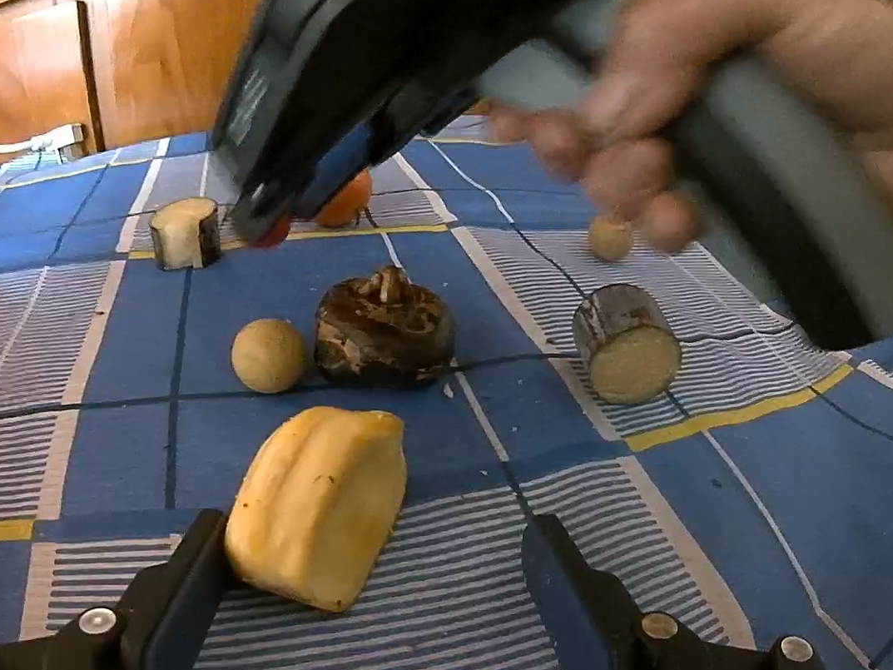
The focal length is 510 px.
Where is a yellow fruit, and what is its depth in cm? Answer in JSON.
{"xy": [319, 500], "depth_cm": 9.9}
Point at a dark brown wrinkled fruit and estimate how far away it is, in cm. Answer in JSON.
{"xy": [383, 331], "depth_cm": 15.5}
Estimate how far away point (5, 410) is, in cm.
14.3
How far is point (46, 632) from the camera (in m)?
0.092
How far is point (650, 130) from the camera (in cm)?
7.8
